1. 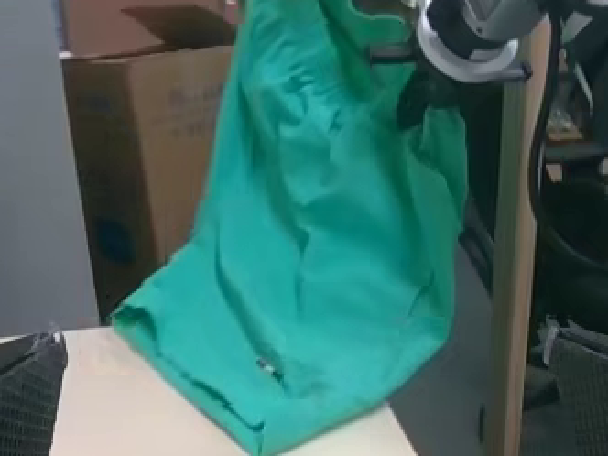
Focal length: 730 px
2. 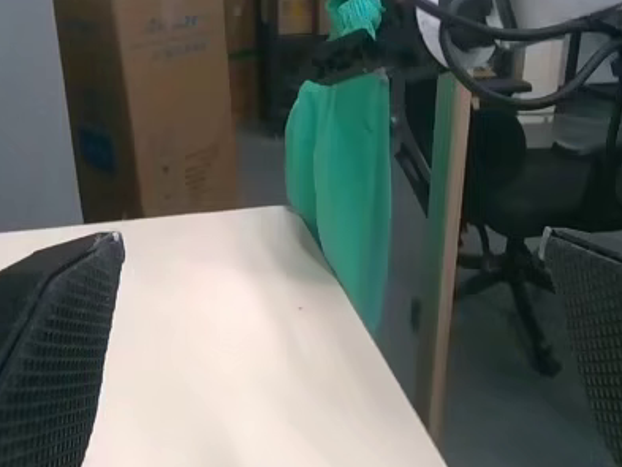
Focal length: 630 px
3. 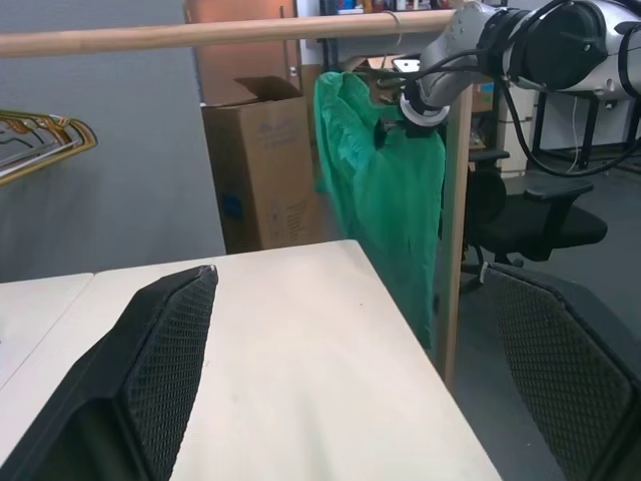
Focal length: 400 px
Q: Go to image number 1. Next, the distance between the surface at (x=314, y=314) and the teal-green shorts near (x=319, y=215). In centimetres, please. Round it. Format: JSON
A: {"result_cm": 7}
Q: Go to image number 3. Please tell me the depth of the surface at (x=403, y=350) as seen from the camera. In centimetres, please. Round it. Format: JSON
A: {"result_cm": 35}
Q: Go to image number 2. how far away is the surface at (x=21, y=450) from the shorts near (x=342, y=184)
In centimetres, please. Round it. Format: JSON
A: {"result_cm": 39}
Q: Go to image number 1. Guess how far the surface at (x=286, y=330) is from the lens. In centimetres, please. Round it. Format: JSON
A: {"result_cm": 48}
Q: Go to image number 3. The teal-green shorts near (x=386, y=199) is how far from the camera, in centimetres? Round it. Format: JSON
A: {"result_cm": 63}
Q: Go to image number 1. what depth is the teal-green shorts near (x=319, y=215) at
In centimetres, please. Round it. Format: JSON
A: {"result_cm": 49}
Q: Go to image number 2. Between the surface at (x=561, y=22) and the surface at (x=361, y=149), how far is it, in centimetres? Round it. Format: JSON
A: {"result_cm": 16}
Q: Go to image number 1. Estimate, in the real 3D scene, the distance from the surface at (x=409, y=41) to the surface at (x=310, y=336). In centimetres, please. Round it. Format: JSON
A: {"result_cm": 20}
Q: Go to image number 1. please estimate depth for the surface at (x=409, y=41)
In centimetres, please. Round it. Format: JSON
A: {"result_cm": 46}
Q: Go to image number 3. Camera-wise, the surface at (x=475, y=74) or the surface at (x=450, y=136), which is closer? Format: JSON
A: {"result": "surface at (x=475, y=74)"}
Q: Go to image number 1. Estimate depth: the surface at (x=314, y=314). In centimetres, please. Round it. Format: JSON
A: {"result_cm": 48}
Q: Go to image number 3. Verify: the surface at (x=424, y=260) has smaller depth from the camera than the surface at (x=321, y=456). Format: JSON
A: {"result": false}
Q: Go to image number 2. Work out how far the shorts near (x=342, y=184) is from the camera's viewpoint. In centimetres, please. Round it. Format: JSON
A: {"result_cm": 45}
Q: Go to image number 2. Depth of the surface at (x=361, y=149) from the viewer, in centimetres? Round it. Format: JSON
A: {"result_cm": 42}
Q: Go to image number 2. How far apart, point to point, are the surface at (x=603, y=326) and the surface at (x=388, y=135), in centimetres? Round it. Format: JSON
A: {"result_cm": 34}
